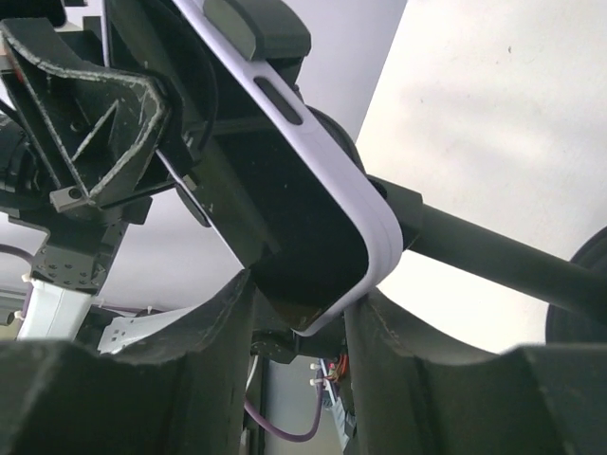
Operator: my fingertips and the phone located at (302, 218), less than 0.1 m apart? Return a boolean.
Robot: true
